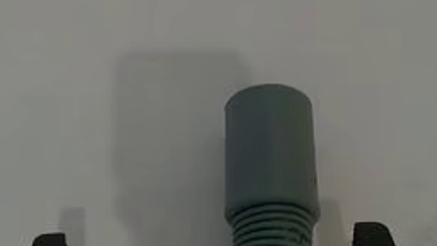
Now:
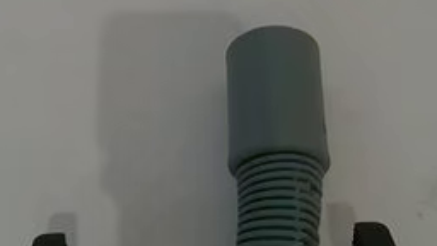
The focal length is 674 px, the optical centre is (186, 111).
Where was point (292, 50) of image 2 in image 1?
[287, 108]
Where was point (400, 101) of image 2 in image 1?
[388, 154]
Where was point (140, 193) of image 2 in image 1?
[143, 238]
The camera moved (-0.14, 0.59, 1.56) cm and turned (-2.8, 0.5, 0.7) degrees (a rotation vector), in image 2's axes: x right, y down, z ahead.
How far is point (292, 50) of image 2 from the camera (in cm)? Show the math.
In image 1: (287, 108)
Lens distortion: small
With the camera's turn undone = (287, 108) rotated by (2.8, -0.5, -0.7) degrees = (281, 74)
Parallax in y = 74 - 50 = 24 px
Pixels from centre = 74 - 111 = -37 px
Depth = (focal length * move down - pixels from centre * move ahead) / parallax = (674 * 0.59 - (-37) * 1.56) / 24 = (397.66 - (-57.72)) / 24 = 455.38 / 24 = 19.0 cm
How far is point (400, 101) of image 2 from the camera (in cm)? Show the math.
In image 1: (388, 154)
Lens distortion: small
With the camera's turn undone = (388, 154) rotated by (2.8, -0.5, -0.7) degrees = (382, 119)
Parallax in x = 382 - 400 = -18 px
Pixels from centre = 382 - 186 = 196 px
Depth = (focal length * move right - pixels from centre * move ahead) / parallax = (674 * (-0.14) - 196 * 1.56) / (-18) = (-94.36 - 305.76) / (-18) = -400.12 / (-18) = 22.2 cm
